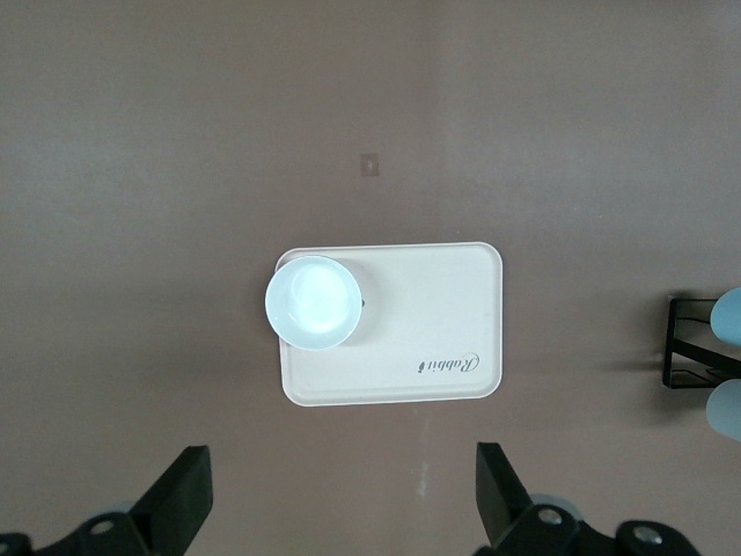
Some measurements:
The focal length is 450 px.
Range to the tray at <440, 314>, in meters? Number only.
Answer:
0.621
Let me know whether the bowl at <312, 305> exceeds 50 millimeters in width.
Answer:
yes
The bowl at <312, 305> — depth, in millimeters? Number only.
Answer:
593
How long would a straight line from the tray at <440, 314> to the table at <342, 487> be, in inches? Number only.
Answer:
11.4
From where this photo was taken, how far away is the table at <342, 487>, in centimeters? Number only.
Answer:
65.0
